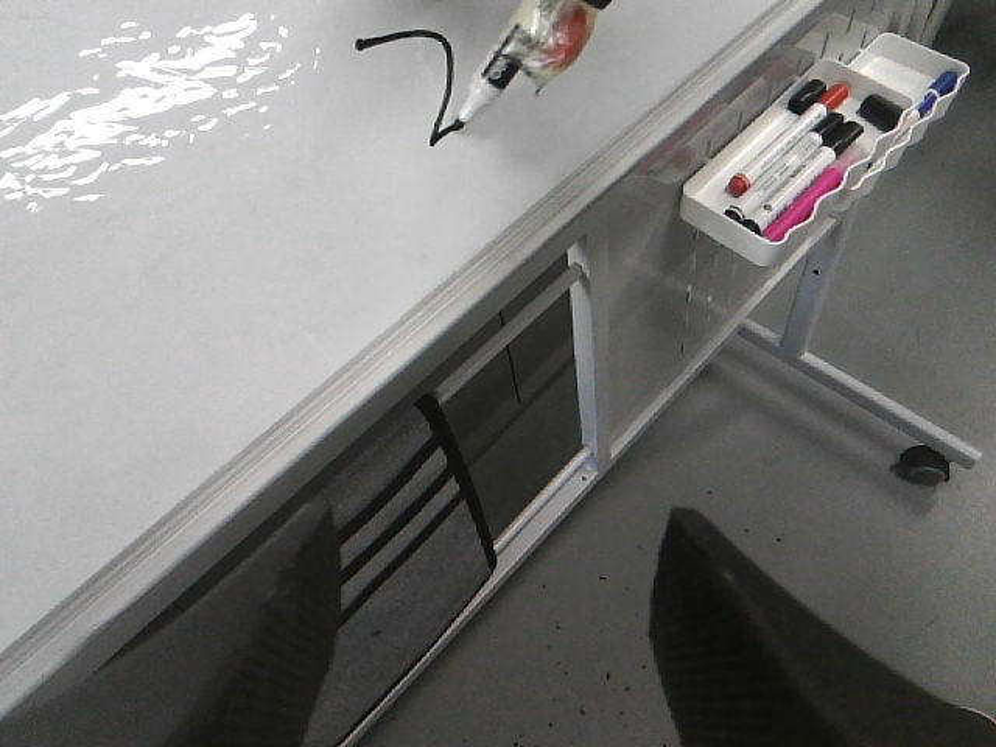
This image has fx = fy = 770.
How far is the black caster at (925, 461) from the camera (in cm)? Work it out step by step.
Actual span ≈ 5.4 cm
Edge pixels: (915, 483), (932, 450)
Span in pixels = √((932 − 915)² + (483 − 450)²) = 37 px
Depth = focal length × actual span / span in pixels = 770 × 5.4 / 37 = 112.4 cm
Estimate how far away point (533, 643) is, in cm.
106.5
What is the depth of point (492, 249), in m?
0.366
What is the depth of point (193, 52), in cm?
28.7
